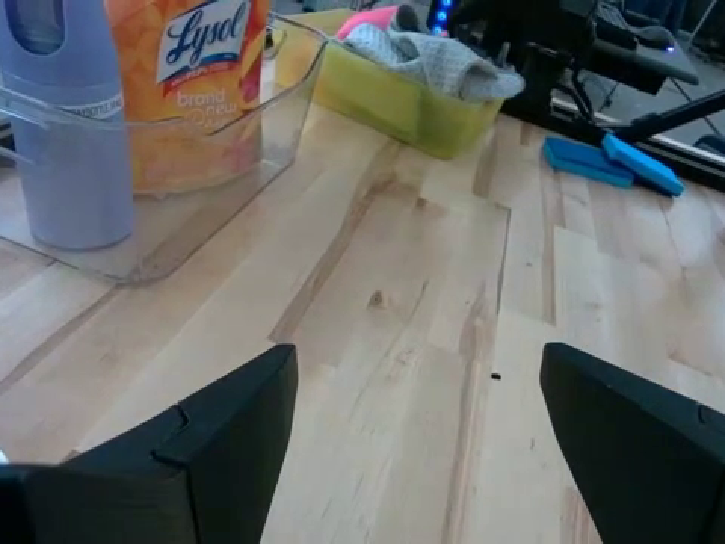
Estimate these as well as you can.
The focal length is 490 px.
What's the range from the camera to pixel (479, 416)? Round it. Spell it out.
Eleven inches.

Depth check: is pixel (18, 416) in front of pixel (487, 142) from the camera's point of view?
Yep.

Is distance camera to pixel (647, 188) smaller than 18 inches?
Nope.

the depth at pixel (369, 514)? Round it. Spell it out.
Eight inches.

